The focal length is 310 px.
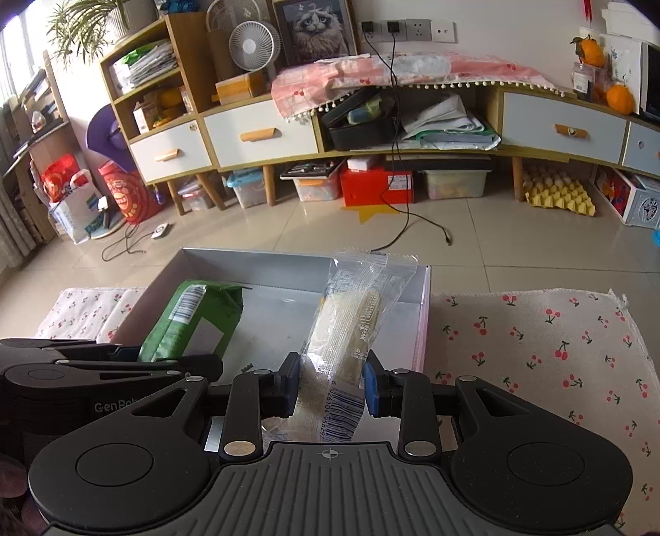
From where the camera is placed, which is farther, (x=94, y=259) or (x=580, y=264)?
(x=94, y=259)

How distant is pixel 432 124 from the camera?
2.512ft

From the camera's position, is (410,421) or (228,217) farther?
(228,217)

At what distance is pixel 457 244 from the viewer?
0.784 meters

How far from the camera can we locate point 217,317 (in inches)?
7.87

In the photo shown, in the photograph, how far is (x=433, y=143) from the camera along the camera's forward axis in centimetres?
76.6

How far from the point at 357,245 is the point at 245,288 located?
58.4cm

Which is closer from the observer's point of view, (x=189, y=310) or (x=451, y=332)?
(x=189, y=310)

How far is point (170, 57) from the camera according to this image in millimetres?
682

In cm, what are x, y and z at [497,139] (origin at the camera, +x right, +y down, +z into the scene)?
(46.0, -40.1, 69.6)

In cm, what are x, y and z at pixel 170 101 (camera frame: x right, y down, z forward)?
(-63.2, -72.1, 93.6)

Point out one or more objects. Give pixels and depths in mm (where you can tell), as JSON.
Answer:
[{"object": "clear-wrapped pale biscuit bar", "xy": [351, 330]}, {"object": "green pack", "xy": [194, 322], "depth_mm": 184}]

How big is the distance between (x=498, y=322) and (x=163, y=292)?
314mm

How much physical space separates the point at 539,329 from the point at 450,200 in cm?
81.1

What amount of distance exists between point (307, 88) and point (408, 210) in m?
0.481

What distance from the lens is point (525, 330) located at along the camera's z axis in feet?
0.717

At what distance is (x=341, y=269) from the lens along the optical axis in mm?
148

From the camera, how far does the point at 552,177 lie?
878 mm
